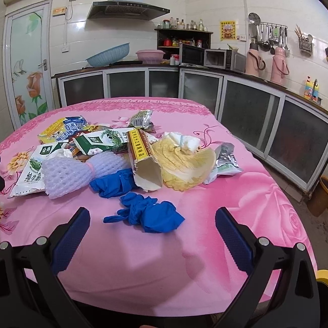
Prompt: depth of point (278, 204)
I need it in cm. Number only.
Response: 20.7

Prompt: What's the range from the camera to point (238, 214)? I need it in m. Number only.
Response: 0.195

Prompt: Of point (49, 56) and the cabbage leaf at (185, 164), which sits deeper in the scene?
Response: point (49, 56)

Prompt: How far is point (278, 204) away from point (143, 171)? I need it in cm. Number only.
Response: 23.4

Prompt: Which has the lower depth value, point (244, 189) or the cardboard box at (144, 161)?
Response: cardboard box at (144, 161)

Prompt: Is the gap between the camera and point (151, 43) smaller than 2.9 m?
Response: yes

